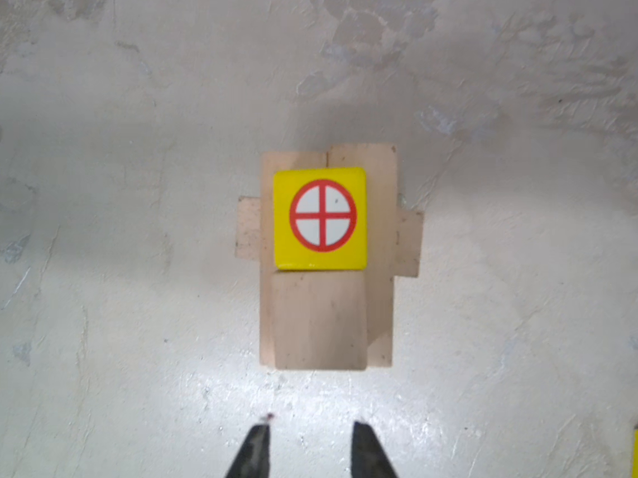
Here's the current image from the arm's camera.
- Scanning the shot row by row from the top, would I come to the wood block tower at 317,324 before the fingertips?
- yes
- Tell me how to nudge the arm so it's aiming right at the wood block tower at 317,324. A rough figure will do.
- 0 centimeters right, then 1 centimeter up
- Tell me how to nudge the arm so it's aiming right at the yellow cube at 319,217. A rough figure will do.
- 0 centimeters right, then 4 centimeters up
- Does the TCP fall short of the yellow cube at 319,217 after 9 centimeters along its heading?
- no
